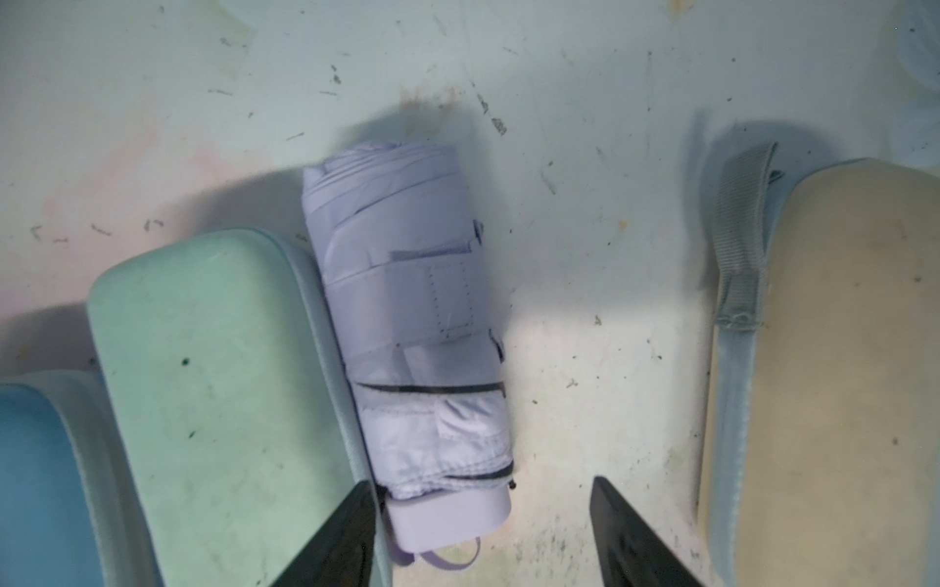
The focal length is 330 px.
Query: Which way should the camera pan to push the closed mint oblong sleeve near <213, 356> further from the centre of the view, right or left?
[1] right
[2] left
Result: 1
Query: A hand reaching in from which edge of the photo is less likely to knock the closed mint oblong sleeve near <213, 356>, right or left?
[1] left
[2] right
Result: 2
